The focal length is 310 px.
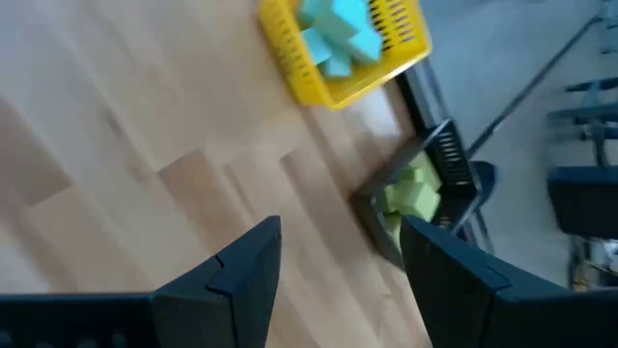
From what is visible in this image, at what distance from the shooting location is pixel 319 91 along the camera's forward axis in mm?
254

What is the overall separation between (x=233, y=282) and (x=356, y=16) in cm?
24.9

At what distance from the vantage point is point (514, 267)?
0.068 metres

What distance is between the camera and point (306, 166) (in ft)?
0.990

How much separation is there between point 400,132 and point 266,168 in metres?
0.183

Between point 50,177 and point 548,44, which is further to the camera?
point 548,44

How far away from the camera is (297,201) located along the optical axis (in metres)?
0.295

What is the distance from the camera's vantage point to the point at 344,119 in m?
0.330

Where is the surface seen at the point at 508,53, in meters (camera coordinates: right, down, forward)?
(1.483, -0.933, 2.384)

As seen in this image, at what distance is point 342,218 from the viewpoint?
32.5 cm

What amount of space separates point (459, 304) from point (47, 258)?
0.233 metres

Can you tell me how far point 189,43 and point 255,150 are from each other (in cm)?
9.7

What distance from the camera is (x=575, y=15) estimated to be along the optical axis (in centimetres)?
311.4

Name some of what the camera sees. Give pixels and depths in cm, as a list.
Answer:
- teal blocks [337, 36]: 27.4 cm
- green blocks [413, 193]: 30.7 cm

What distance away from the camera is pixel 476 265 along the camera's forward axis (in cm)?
6.9

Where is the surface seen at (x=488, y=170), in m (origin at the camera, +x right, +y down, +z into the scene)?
(0.241, -0.007, 0.435)

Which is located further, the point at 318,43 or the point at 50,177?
the point at 318,43

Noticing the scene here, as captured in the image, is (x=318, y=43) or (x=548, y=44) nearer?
(x=318, y=43)
